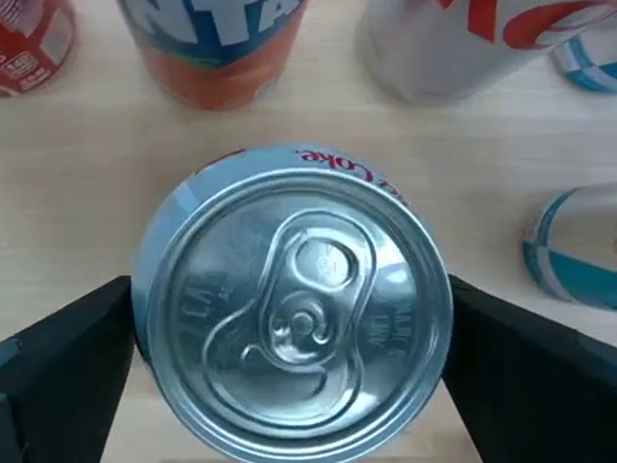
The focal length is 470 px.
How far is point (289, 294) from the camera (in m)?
0.08
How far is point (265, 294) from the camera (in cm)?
8.4
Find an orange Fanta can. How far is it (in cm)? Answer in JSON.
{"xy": [212, 13], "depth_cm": 11.1}
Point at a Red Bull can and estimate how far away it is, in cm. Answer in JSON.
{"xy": [616, 244], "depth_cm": 16.0}
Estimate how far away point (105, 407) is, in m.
0.09
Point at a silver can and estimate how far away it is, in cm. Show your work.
Pixel: (293, 290)
Opposite edges: (219, 160), (365, 453)
Span in the image = sqrt((365 - 219)**2 + (453 - 160)**2) = 327 px
Physical span ~ 6.2 cm
Depth = focal length * physical span / span in the image = 470 * 6.2 / 327 = 8.9 cm
